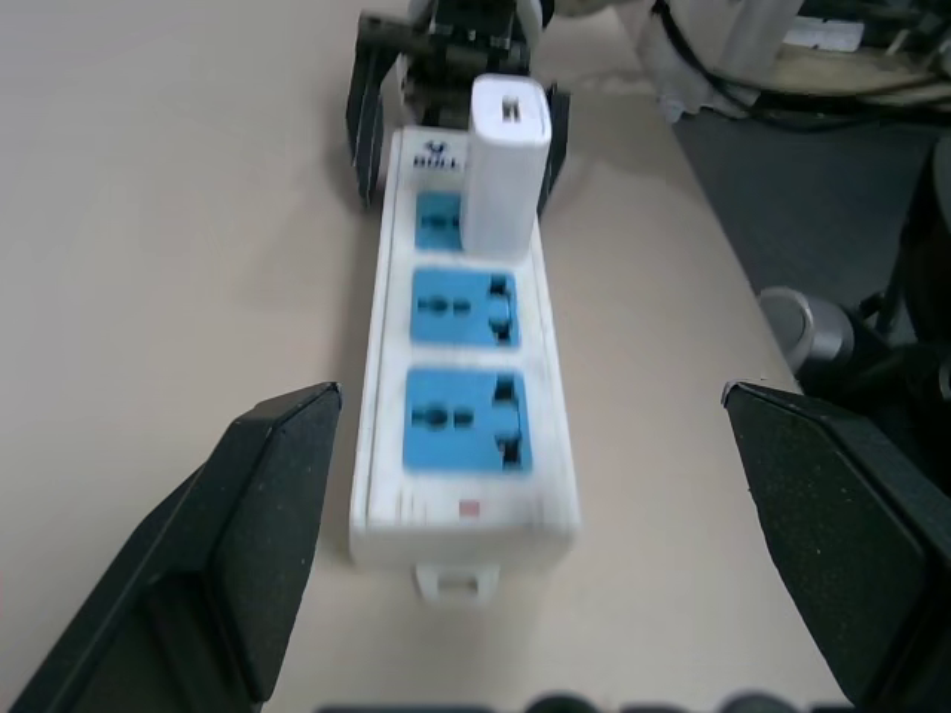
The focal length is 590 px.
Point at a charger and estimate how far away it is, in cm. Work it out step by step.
Position in the image: (505, 164)
Edge pixels: (499, 256), (515, 77)
Span in the image = sqrt((515 - 499)^2 + (256 - 77)^2) = 180 px
True span: about 5.5 cm
Depth = focal length * true span / span in the image = 590 * 5.5 / 180 = 18.0 cm
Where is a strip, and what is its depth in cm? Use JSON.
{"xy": [465, 431], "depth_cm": 15.4}
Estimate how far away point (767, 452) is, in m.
0.089
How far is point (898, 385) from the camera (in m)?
0.297
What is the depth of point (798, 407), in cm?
8.2
